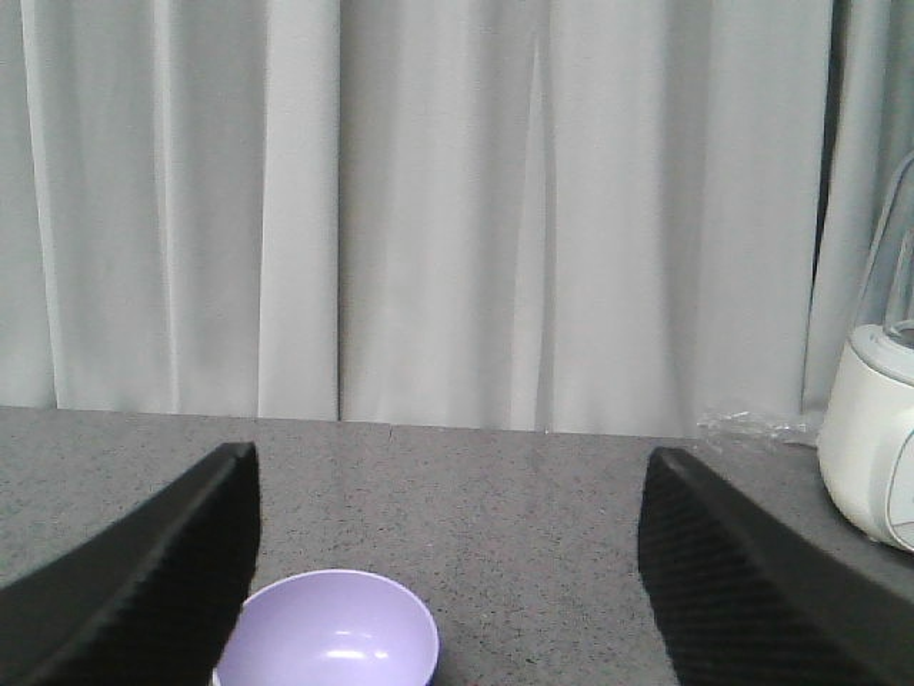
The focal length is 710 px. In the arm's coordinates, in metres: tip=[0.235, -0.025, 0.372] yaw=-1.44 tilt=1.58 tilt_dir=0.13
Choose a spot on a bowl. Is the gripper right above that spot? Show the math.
Bowl: pixel (329, 628)
Going straight down, the gripper lands: below the picture
Error right in the picture ~ -0.072 m
Error up in the picture ~ 0.278 m
Picture right, in the arm's axes = (cos(yaw), sin(yaw)) = (cos(-1.44), sin(-1.44)) = (0.130, -0.991)
Picture up, in the arm's axes = (-sin(yaw), cos(yaw)) = (0.991, 0.130)
Move = error right * picture right + error up * picture up = -0.072 * (0.130, -0.991) + 0.278 * (0.991, 0.130) = (0.266, 0.107) m
Goal = tip + move = (0.235, -0.025) + (0.266, 0.107) = (0.501, 0.082) m
Length of the move = sqrt(0.266**2 + 0.107**2) = 0.287 m
Lined up (within 0.02 m)? 0.287 >= 0.02, so no
